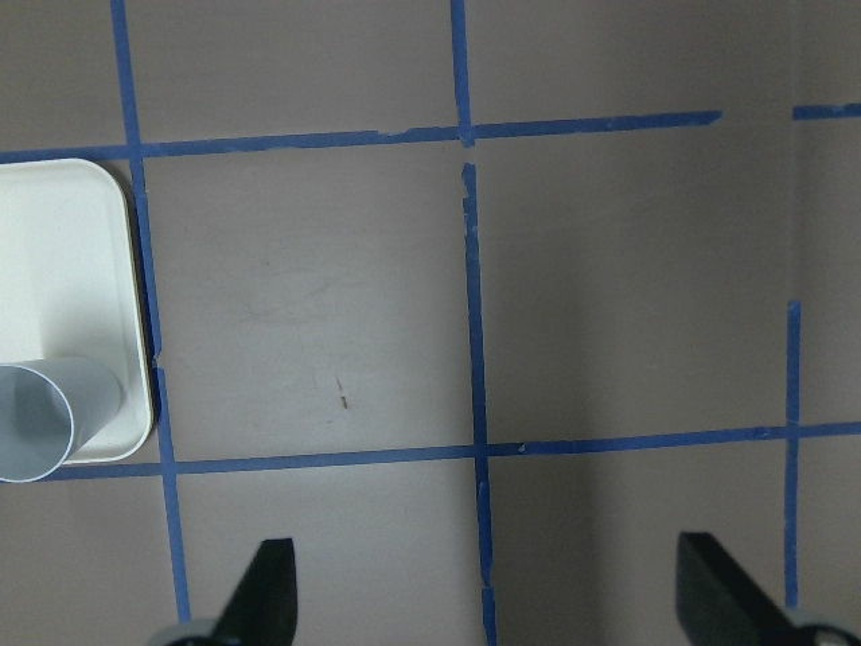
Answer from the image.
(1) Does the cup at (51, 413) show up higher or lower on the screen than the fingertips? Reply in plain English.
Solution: The cup at (51, 413) is higher in the picture.
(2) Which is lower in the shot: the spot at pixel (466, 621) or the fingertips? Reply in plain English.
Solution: The spot at pixel (466, 621) is lower in the shot.
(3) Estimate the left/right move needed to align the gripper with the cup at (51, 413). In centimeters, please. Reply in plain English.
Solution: Laterally, the cup at (51, 413) lies away from the gripper tips by 30 centimeters left.
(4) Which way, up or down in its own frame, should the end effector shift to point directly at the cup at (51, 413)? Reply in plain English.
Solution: For pointing at the cup at (51, 413), the required vertical shift in the gripper's own frame is down.
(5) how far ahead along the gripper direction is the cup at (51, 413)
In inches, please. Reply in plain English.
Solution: In the pointing direction, the distance still to close between the jaws and the cup at (51, 413) is 12 inches.
